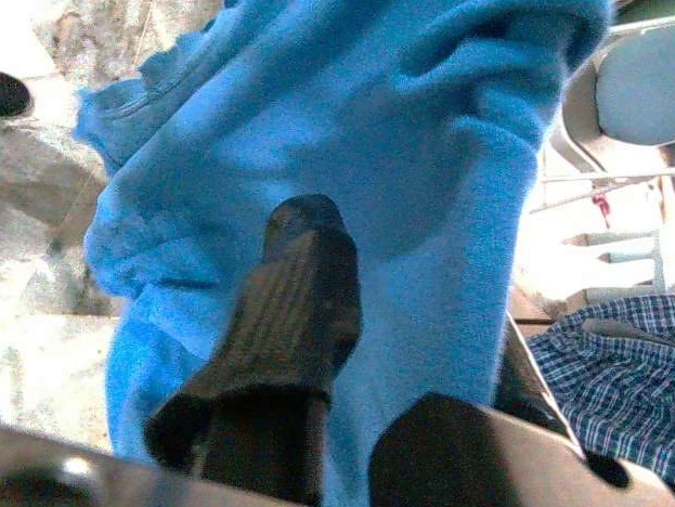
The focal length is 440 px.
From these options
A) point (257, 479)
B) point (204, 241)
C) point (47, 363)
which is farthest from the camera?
point (47, 363)

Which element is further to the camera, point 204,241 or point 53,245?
point 53,245

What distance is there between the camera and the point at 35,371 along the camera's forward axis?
635mm

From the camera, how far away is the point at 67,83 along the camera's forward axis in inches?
28.37

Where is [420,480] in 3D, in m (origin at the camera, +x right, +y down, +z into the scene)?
(0.012, 0.033, 0.063)

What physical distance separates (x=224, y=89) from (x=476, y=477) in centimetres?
11.1

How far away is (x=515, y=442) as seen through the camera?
2.41 inches

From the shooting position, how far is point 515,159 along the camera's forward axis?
0.218 ft

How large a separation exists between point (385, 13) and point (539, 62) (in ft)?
0.106

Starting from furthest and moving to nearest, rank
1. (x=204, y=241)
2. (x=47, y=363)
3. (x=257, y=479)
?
(x=47, y=363)
(x=204, y=241)
(x=257, y=479)

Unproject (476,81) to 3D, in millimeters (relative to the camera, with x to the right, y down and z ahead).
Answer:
(23, -28, 70)

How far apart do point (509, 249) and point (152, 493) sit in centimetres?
5.6

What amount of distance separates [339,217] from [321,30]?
0.047 meters

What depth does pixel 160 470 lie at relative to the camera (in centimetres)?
5.1

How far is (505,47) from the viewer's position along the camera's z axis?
2.71 inches

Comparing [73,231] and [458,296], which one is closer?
[458,296]

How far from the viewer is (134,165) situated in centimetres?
16.5

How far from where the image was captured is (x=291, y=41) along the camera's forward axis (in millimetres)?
103

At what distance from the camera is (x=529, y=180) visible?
0.067m

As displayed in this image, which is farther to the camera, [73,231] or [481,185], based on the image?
[73,231]

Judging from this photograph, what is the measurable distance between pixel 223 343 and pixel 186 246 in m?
0.117

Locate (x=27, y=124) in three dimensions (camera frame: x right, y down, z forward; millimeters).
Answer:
(-487, -204, 681)

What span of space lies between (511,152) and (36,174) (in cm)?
79.0
